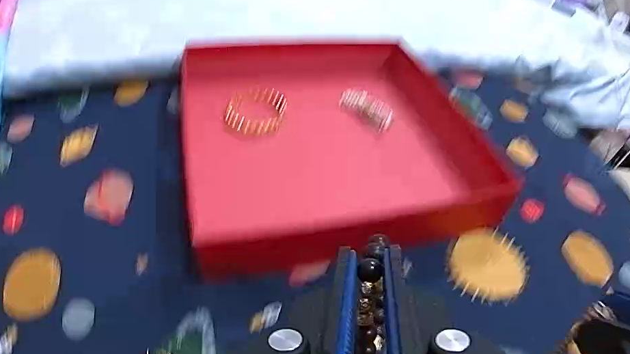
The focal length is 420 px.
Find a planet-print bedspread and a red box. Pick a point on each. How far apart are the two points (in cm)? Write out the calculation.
Planet-print bedspread: pixel (74, 274), depth ≈ 22.4 cm
Red box: pixel (279, 200), depth ≈ 31.6 cm
Offset in the image plane ≈ 13.8 cm
Depth offset = 31.6 − 22.4 = 9.2 cm
Total distance = √(offset in the image plane² + depth offset²) = √(13.8² + 9.2²) = 16.6 cm
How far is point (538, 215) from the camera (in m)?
0.364
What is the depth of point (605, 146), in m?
0.703
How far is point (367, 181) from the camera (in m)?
0.354
